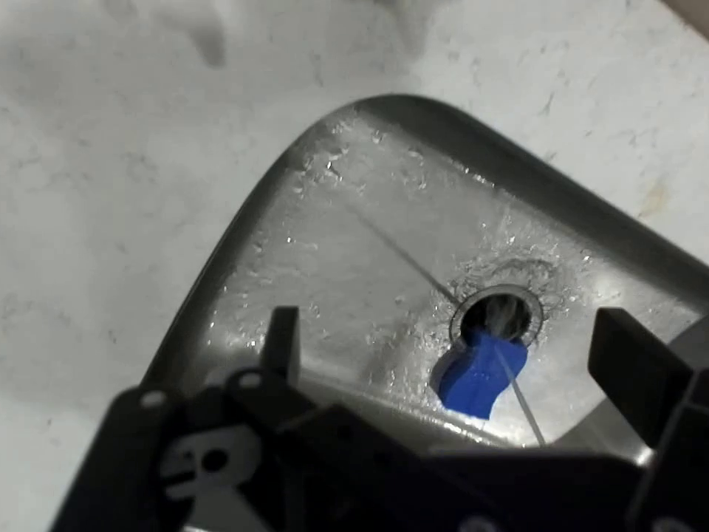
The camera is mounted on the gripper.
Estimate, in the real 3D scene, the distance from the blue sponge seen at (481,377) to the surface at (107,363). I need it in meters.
roughly 0.47 m
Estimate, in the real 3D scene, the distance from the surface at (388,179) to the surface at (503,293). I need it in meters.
roughly 0.22 m
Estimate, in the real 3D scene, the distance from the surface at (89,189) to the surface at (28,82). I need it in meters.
roughly 0.06 m
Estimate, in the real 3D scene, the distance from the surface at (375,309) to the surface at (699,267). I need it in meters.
roughly 0.32 m
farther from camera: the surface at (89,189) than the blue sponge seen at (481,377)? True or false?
False.
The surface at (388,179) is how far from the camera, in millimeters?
That's 528 mm.
